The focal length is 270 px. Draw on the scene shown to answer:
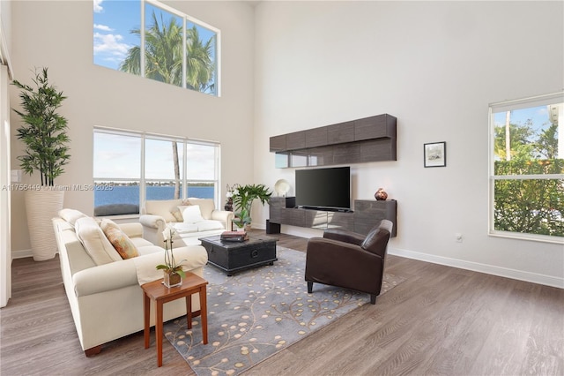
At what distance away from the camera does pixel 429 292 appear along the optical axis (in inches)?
117

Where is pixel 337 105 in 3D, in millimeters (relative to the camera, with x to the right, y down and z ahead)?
(1109, -1659, 5402)

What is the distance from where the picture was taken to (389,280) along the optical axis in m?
3.34

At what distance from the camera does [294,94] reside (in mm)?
6281

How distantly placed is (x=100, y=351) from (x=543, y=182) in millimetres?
4934

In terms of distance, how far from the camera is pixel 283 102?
258 inches

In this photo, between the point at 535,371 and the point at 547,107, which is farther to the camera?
the point at 547,107

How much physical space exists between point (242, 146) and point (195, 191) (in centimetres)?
175

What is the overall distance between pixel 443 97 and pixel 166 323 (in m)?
4.55

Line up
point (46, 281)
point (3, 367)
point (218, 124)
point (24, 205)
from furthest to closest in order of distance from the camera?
1. point (218, 124)
2. point (24, 205)
3. point (46, 281)
4. point (3, 367)

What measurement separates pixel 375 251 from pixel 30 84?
19.1 feet

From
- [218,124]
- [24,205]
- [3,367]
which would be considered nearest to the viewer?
[3,367]

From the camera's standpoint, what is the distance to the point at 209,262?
3.79 metres

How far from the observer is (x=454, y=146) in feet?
12.8

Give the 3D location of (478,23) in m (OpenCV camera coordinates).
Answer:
(2.70, -2.25, 3.67)

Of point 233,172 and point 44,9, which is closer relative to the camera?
point 44,9

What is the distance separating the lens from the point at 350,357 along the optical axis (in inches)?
73.4

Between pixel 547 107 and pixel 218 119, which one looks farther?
pixel 218 119

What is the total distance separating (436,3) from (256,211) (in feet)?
18.4

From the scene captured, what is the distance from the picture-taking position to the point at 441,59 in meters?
4.04

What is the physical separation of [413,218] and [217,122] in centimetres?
488

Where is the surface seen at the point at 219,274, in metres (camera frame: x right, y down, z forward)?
(-0.81, 1.12, 3.51)

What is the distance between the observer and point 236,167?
703cm
